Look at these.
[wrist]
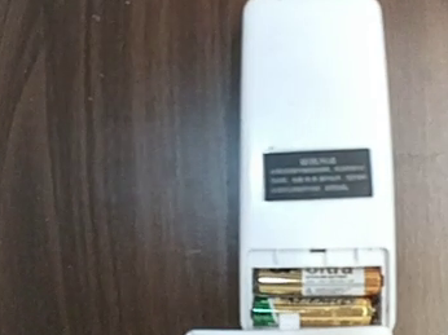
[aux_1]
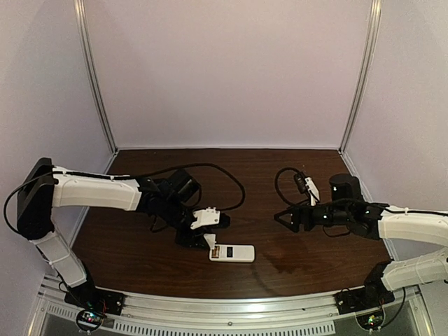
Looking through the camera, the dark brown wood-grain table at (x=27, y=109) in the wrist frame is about 178 millimetres away.
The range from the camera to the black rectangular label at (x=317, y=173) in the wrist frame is 148 millimetres.
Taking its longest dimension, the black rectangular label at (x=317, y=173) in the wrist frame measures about 36 millimetres.
